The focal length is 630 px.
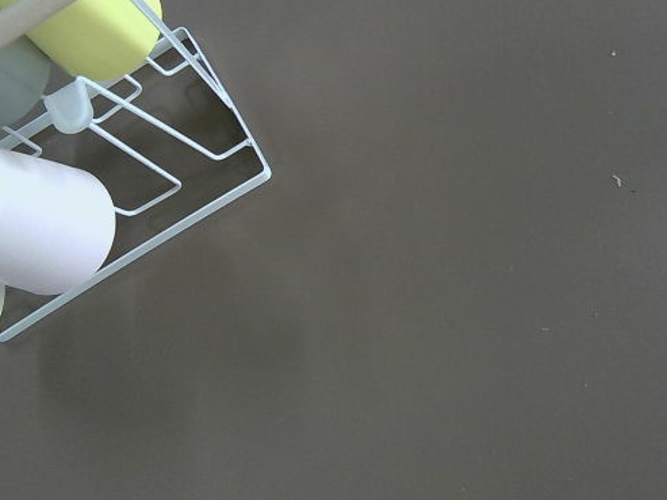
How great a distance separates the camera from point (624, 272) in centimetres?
38.7

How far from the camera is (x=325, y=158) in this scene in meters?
0.432

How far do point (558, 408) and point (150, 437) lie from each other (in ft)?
0.852

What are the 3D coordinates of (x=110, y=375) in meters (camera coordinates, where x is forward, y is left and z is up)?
(0.433, 0.152, -0.085)

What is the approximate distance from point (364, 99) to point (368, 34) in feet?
0.161

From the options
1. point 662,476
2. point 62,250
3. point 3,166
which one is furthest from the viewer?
point 662,476

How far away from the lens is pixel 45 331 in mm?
446

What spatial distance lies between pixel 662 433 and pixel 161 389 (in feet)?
1.022

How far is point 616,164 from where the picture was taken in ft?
1.307

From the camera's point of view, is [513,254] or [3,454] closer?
[513,254]

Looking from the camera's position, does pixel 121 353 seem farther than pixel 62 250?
Yes

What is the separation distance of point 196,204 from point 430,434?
21.8 cm

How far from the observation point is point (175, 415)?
42.1cm

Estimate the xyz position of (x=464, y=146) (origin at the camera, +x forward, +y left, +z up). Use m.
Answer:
(0.417, -0.088, 0.069)

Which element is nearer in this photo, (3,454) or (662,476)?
(662,476)

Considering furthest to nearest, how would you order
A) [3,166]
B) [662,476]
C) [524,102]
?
[524,102] → [662,476] → [3,166]

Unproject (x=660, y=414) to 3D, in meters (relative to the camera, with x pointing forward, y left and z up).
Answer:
(0.371, -0.192, -0.096)

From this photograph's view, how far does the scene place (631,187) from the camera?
0.395 metres

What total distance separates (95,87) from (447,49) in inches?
9.42

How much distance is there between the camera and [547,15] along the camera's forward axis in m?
0.422

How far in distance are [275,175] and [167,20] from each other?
153 mm

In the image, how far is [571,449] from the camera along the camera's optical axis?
377mm

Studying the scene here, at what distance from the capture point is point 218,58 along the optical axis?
45.8 cm
